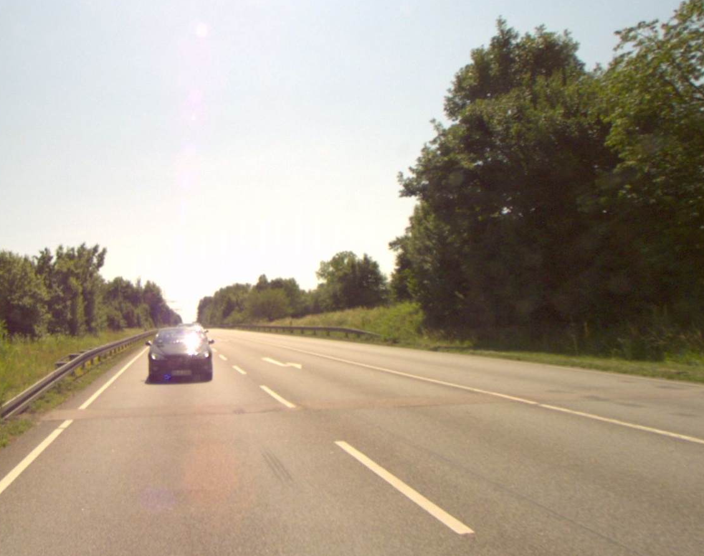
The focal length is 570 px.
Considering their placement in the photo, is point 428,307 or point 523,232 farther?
point 428,307

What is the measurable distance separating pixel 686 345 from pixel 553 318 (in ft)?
21.6

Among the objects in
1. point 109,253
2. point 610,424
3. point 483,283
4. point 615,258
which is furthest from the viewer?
point 109,253

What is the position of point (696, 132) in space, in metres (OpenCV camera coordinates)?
(8.13, -3.58, 18.30)

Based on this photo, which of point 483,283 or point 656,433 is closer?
point 656,433

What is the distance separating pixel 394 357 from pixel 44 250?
21.9 m

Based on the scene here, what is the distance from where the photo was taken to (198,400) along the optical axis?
10.9m

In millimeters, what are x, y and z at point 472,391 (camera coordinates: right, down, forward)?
(2093, 2251, 12147)

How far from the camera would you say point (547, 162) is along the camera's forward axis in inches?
901

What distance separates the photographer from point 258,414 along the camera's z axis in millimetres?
9294

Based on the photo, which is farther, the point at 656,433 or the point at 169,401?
the point at 169,401

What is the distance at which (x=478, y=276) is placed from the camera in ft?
93.6

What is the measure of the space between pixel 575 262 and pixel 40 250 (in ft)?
86.5

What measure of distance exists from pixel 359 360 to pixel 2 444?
14.1m

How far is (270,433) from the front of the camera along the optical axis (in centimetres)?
795

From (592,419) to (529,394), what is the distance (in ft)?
8.56

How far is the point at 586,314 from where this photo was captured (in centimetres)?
2300

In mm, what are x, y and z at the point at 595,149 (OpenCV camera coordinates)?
(7215, -4064, 22203)

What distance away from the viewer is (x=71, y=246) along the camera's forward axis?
39.9 m

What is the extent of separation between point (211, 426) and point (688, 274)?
54.0 feet

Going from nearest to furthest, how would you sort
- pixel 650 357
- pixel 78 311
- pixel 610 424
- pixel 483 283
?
pixel 610 424 < pixel 650 357 < pixel 483 283 < pixel 78 311

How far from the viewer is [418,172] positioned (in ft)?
94.1

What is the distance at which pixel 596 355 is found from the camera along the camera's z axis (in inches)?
753
